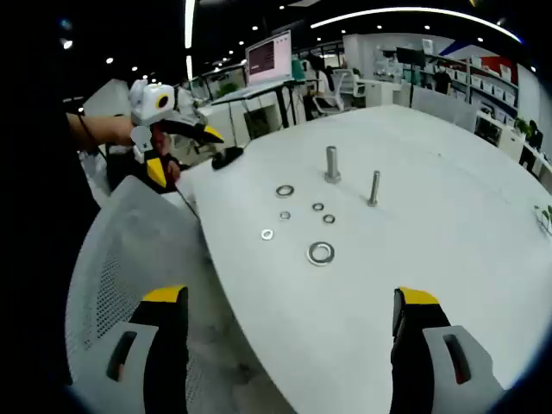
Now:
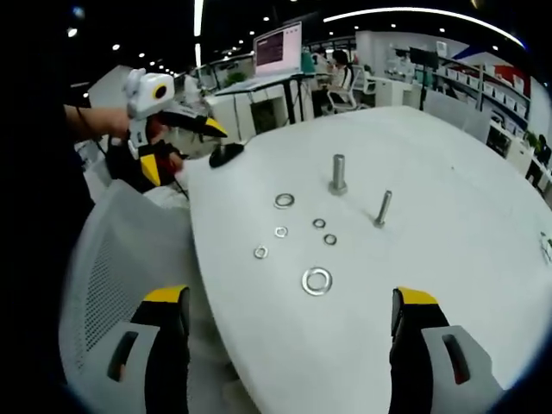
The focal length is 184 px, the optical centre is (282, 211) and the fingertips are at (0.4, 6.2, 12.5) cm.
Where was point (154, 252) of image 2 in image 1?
[164, 250]
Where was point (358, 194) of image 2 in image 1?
[351, 180]
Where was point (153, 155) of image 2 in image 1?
[158, 159]
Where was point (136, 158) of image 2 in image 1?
[142, 162]
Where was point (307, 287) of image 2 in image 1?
[311, 259]
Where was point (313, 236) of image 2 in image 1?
[313, 218]
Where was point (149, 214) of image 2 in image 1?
[161, 212]
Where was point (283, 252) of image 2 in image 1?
[287, 233]
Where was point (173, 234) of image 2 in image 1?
[183, 229]
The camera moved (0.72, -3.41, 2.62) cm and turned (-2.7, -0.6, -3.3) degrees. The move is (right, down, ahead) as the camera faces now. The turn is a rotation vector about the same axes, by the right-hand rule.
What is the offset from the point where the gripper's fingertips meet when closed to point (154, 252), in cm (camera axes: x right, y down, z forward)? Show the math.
In image 1: (164, 250)
Lens distortion: too large to triangulate
Depth by eye: about 21.1 cm
Right of the camera: about -18.2 cm
Down from the camera: about 5.9 cm
Offset = (right, down, depth) - fingertips = (-18.2, 5.9, 21.1) - (0.4, 6.2, 12.5) = (-18.6, -0.3, 8.6) cm
Is that point where the fingertips would close? no
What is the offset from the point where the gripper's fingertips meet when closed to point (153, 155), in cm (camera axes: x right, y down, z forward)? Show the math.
In image 1: (158, 159)
Lens distortion: too large to triangulate
Depth by eye: about 19.9 cm
Right of the camera: about -17.9 cm
Down from the camera: about -7.7 cm
Offset = (right, down, depth) - fingertips = (-17.9, -7.7, 19.9) - (0.4, 6.2, 12.5) = (-18.3, -13.9, 7.4) cm
Is that point where the fingertips would close? no
